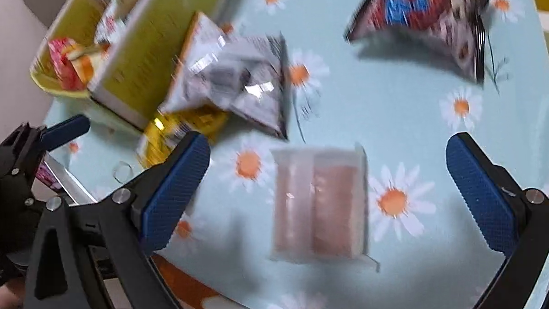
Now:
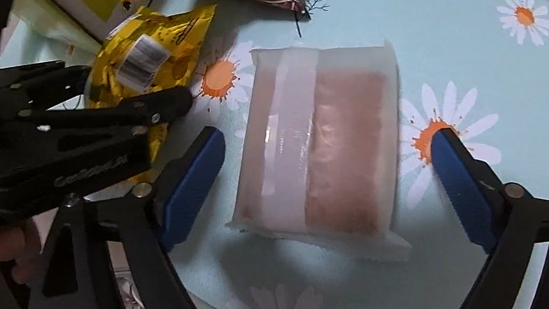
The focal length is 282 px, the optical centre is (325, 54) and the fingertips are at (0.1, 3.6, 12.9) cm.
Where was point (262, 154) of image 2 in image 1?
[285, 215]
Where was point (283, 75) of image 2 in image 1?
[294, 170]
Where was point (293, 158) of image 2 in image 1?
[303, 217]
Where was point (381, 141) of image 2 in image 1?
[353, 206]
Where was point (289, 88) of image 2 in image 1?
[298, 177]
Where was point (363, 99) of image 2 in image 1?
[342, 181]
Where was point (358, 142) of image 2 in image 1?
[340, 207]
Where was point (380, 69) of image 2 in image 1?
[352, 163]
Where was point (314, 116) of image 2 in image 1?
[314, 193]
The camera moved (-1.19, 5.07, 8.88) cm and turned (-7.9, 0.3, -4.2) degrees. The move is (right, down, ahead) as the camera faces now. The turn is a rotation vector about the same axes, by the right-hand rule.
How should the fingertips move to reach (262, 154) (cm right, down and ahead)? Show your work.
Match in image 1: (285, 215)
Lens distortion: too large to triangulate
Depth ~ 11.2 cm
Right of the camera ~ -2.6 cm
Down from the camera ~ 4.2 cm
Offset = (right, down, depth) - fingertips = (-2.6, 4.2, 11.2) - (0.1, 3.6, 12.9) = (-2.7, 0.6, -1.7) cm
Between the fingers? maybe
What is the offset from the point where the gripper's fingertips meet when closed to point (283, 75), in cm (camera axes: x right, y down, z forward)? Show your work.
Match in image 1: (294, 170)
Lens distortion: too large to triangulate
Depth ~ 12.8 cm
Right of the camera = (x - centre x) * depth / focal length = (283 - 325) * 12.8 / 282 = -1.9 cm
Down from the camera = (y - centre y) * depth / focal length = (75 - 54) * 12.8 / 282 = 1.0 cm
Offset = (right, down, depth) - fingertips = (-1.9, 1.0, 12.8) - (0.1, 3.6, 12.9) = (-2.0, -2.6, -0.1) cm
Between the fingers? no
